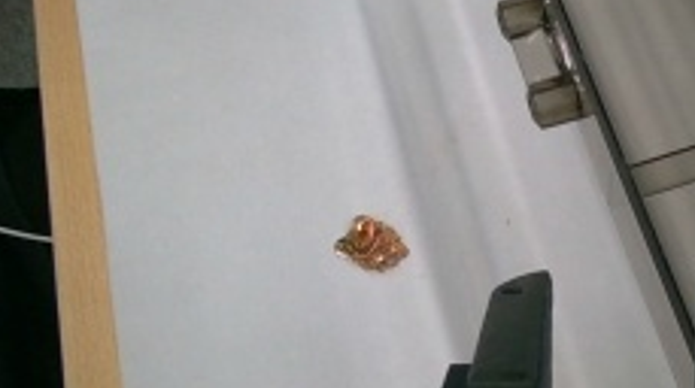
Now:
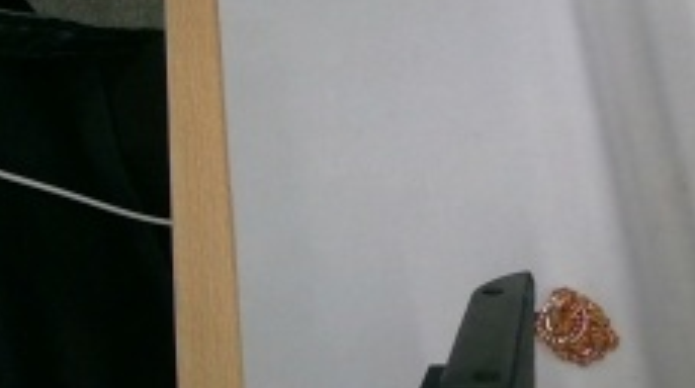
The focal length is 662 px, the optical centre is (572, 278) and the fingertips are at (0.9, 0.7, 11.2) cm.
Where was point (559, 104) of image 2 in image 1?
[356, 90]
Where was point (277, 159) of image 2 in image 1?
[136, 153]
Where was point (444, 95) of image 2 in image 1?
[267, 91]
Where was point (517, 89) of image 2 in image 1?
[323, 82]
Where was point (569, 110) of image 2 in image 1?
[364, 93]
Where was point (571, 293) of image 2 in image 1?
[367, 219]
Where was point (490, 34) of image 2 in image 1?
[300, 45]
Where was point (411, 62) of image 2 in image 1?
[239, 69]
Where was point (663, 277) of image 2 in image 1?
[440, 203]
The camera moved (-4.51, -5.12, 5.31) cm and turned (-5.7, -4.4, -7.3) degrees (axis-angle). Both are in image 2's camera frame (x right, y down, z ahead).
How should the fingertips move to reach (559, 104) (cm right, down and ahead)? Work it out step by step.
Match in image 1: (356, 90)
Lens distortion: small
Corrected for the turn = (356, 90) rotated by (5.7, 4.4, 7.3) degrees = (434, -2)
Disparity in x = 434 − 559 = -125 px
Pixels from centre = 434 − 572 = -138 px
Depth = (focal length × move right − pixels from centre × move ahead) / disparity = (662 × (-4.51) − (-138) × 5.31) / (-125) = (-2985.62 − (-732.78)) / (-125) = -2252.84 / (-125) = 18.0 cm
Right of the camera = (x − centre x) × depth / focal length = (559 − 572) × 18.0 / 662 = -0.4 cm
Down from the camera = (y − centre y) × depth / focal length = (104 − 278) × 18.0 / 662 = -4.7 cm
From the fingertips = (right, down, depth) − fingertips = (-0.4, -4.7, 18.0) − (0.9, 0.7, 11.2) = (-1.3, -5.4, 6.8) cm
If I closed now, would that point be between the fingertips? no
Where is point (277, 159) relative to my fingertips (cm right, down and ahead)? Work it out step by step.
Match in image 1: (136, 153)
Lens distortion: small
Corrected for the turn = (136, 153) rotated by (5.7, 4.4, 7.3) degrees = (218, 40)
Disparity in y = 40 − 159 = -119 px
Pixels from centre = 40 − 278 = -238 px
Depth = (focal length × move down − pixels from centre × move ahead) / disparity = (662 × (-5.12) − (-238) × 5.31) / (-119) = (-3389.44 − (-1263.78)) / (-119) = -2125.66 / (-119) = 17.9 cm
Right of the camera = (x − centre x) × depth / focal length = (277 − 572) × 17.9 / 662 = -8.0 cm
Down from the camera = (y − centre y) × depth / focal length = (159 − 278) × 17.9 / 662 = -3.2 cm
From the fingertips = (right, down, depth) − fingertips = (-8.0, -3.2, 17.9) − (0.9, 0.7, 11.2) = (-8.9, -3.9, 6.7) cm
If I closed now, would that point be between the fingertips? no
